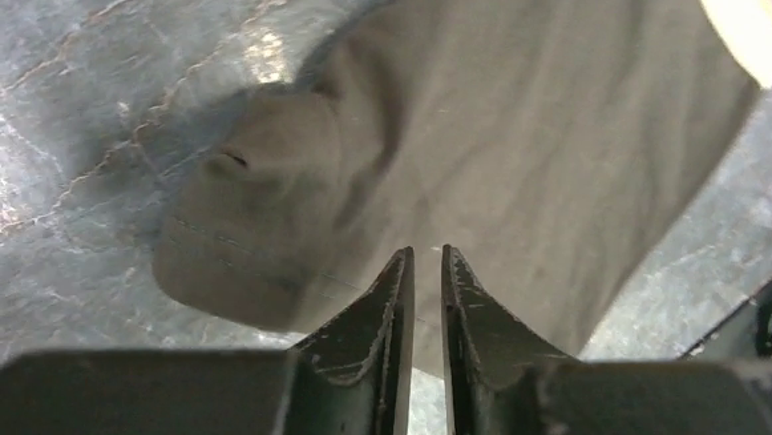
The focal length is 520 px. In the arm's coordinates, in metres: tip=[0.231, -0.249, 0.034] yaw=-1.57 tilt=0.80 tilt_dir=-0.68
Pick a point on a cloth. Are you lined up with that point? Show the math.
Cloth: at (529, 111)
Where the gripper would land if lowered straight down: (385, 235)
Offset right in the picture ~ 0.060 m
Offset up in the picture ~ 0.035 m
Picture right, in the arm's axes = (cos(yaw), sin(yaw)) = (cos(-1.57), sin(-1.57)) = (0.001, -1.000)
Picture up, in the arm's axes = (-sin(yaw), cos(yaw)) = (1.000, 0.001)
Move = offset right * picture right + offset up * picture up = 0.060 * (0.001, -1.000) + 0.035 * (1.000, 0.001) = (0.035, -0.060) m
New position = tip + move = (0.231, -0.249) + (0.035, -0.060) = (0.266, -0.309) m
Length of the move = sqrt(0.035**2 + (-0.060)**2) = 0.069 m
Lined up (within 0.02 m)? 0.069 >= 0.02, so no
